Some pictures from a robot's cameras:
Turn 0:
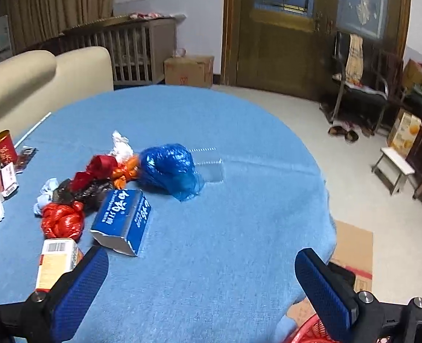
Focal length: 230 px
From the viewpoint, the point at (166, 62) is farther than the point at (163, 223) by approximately 1.77 m.
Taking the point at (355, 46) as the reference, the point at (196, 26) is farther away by 0.41 m.
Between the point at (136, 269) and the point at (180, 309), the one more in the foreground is the point at (180, 309).
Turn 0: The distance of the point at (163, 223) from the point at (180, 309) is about 0.13 m.
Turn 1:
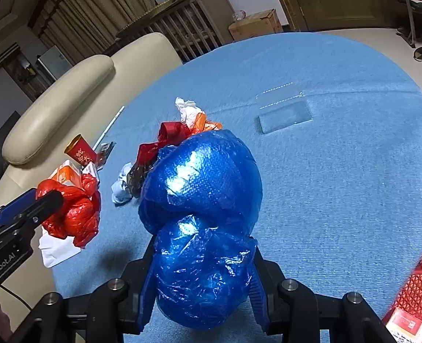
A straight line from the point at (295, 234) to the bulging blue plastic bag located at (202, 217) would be 0.15 m long.
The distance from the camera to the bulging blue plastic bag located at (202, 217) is 0.09 m.
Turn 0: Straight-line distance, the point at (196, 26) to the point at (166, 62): 0.61 m.
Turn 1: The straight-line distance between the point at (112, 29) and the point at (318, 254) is 3.61 m.
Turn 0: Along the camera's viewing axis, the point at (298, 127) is 1.88 m out.
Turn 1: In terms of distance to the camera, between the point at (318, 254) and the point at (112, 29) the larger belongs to the point at (112, 29).
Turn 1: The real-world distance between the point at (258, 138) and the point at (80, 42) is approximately 3.97 m.
